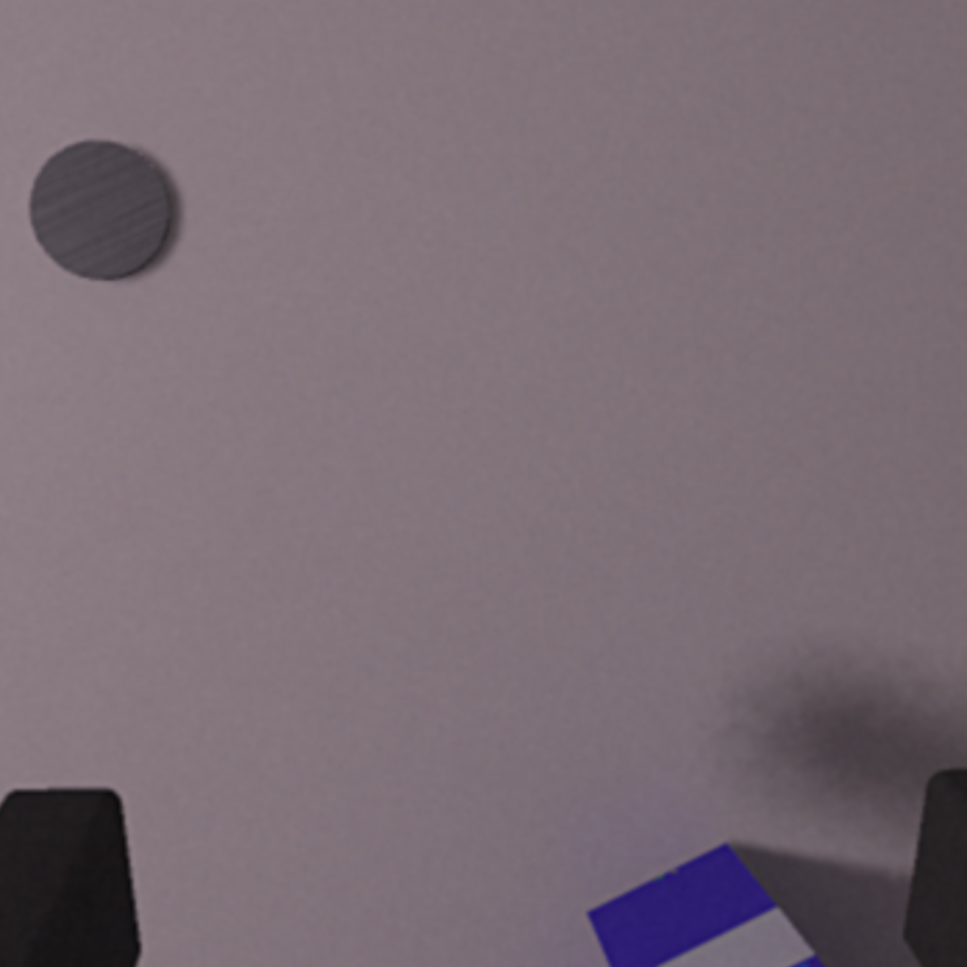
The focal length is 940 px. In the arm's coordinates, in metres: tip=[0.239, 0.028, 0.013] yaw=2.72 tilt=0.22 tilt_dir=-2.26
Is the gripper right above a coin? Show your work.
Coin: at (101, 209)
Going straight down, the gripper lands at: (437, 620)
Gap right in the image ≈ -0.059 m
Gap up in the image ≈ 0.078 m
Image right, in the arm's axes = (cos(yaw), sin(yaw)) = (cos(2.72), sin(2.72)) = (-0.912, 0.409)
Image up, in the arm's axes = (-sin(yaw), cos(yaw)) = (-0.409, -0.912)
Move = gap right × image right + gap up × image up = -0.059 × (-0.912, 0.409) + 0.078 × (-0.409, -0.912) = (0.022, -0.095) m
New position = tip + move = (0.239, 0.028) + (0.022, -0.095) = (0.261, -0.067) m
Length of the move = √(0.022² + (-0.095)²) = 0.098 m
Lined up (within 0.02 m)? 0.098 ≥ 0.02, so no
